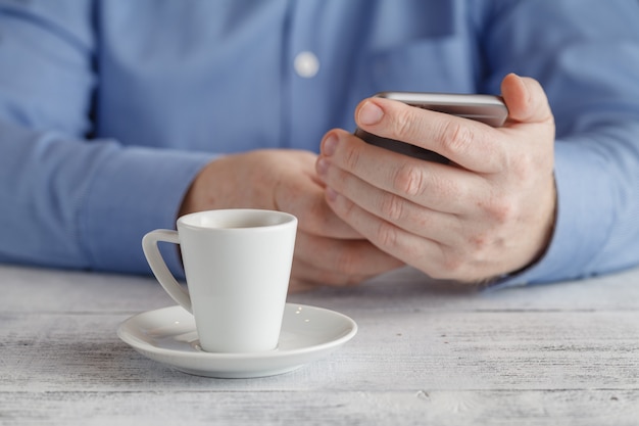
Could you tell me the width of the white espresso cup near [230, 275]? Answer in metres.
0.065m or so.
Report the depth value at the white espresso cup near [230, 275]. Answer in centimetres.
Close to 57.6cm.
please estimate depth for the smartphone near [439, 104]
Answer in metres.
Close to 0.646m.
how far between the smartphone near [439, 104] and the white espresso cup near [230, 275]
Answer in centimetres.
Roughly 15.8cm in a straight line.
